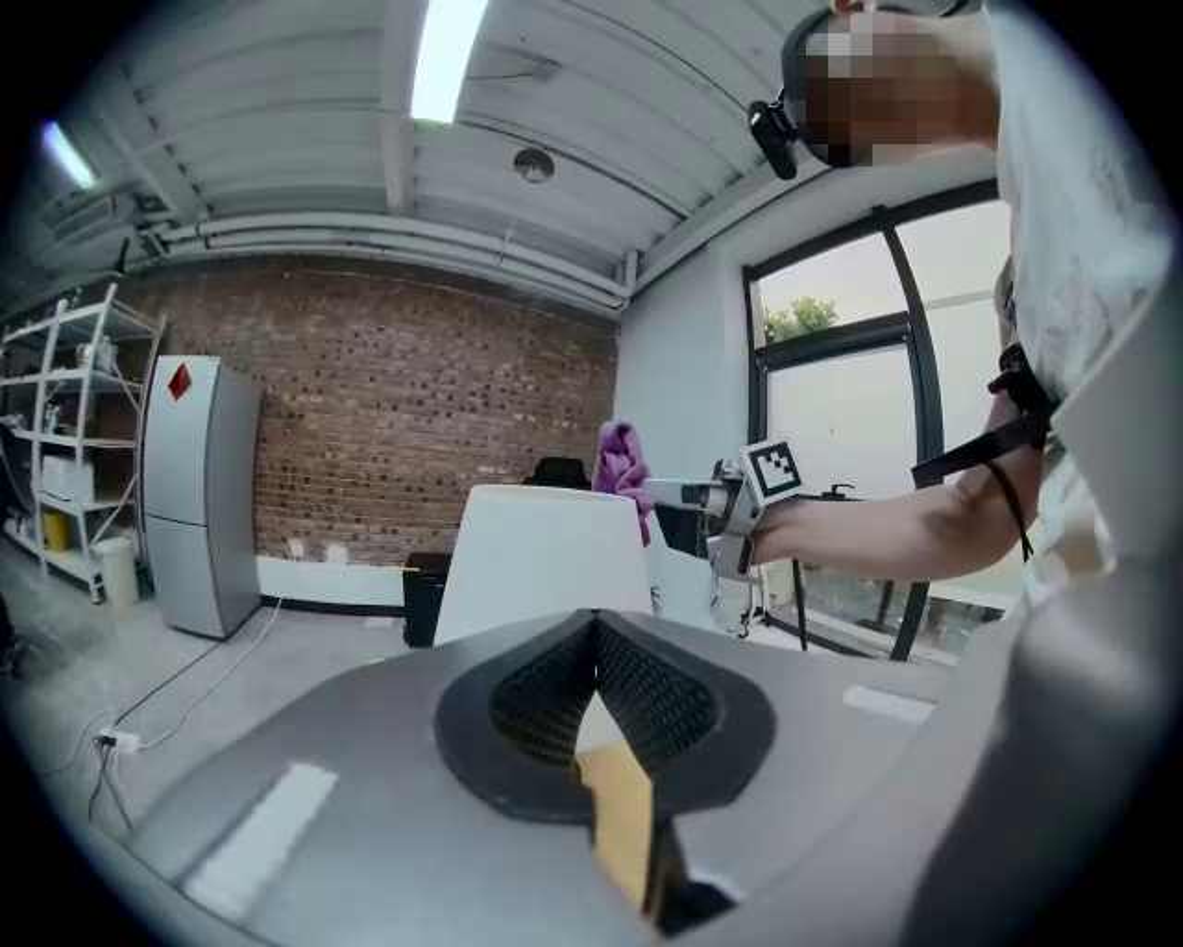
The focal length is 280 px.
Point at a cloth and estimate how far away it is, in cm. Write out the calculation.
Pixel: (620, 465)
Edge pixels: (592, 484), (647, 484)
Apparent size = 647 - 592 = 55 px
Physical size: about 6.0 cm
Distance = focal length * physical size / apparent size = 280 * 6.0 / 55 = 30.5 cm
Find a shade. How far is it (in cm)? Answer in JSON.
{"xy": [546, 565], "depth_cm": 17.9}
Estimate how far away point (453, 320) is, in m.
1.744
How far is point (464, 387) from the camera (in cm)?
181.3
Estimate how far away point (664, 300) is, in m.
1.870
